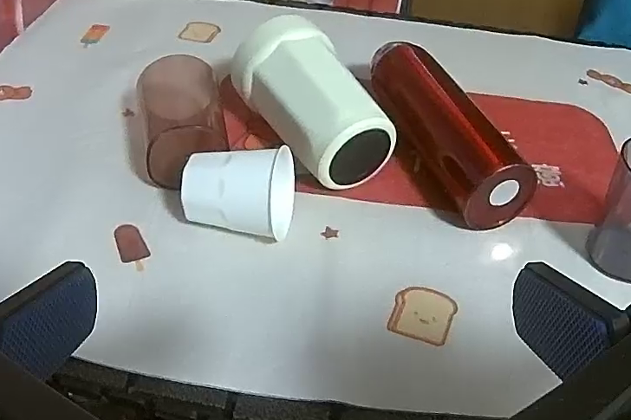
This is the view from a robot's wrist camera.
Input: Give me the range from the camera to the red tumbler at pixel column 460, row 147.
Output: 47.8 cm
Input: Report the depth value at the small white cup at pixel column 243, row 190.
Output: 42.0 cm
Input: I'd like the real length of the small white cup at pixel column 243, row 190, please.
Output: 7.9 cm
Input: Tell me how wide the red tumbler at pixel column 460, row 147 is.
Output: 6.2 cm
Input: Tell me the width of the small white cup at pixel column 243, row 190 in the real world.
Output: 5.4 cm
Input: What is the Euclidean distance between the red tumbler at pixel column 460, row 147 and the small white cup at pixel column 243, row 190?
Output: 16.9 cm
